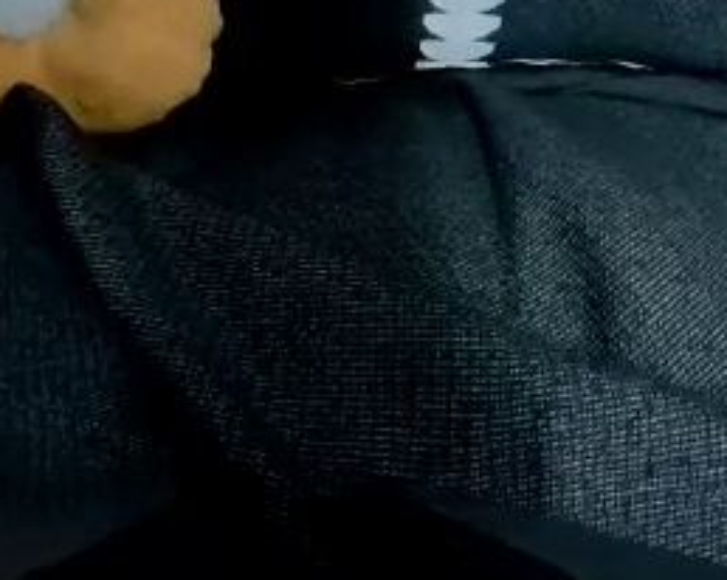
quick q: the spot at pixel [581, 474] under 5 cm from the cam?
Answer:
nope
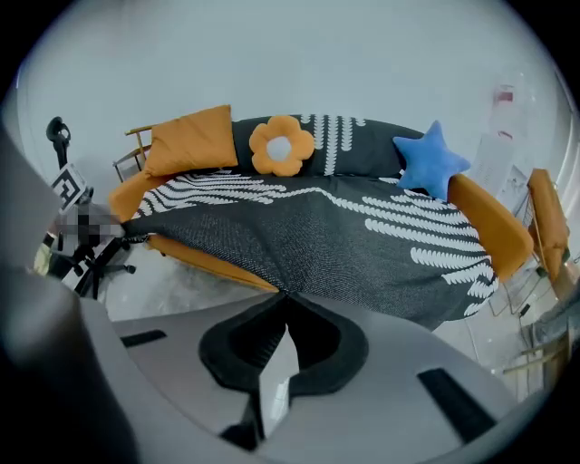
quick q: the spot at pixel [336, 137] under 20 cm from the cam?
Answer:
nope
